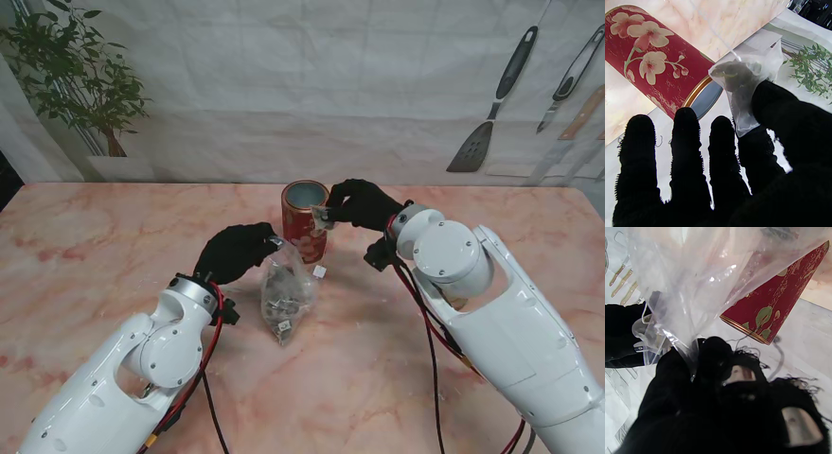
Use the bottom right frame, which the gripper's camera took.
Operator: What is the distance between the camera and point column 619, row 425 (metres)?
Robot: 0.569 m
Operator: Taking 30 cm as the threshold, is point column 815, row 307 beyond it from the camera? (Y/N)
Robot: Y
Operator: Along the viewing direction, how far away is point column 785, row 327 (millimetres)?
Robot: 478 mm
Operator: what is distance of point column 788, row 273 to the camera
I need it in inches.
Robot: 9.3 in
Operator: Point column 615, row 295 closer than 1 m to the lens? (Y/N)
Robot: Y
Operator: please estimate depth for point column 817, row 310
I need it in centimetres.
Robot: 46.5 cm
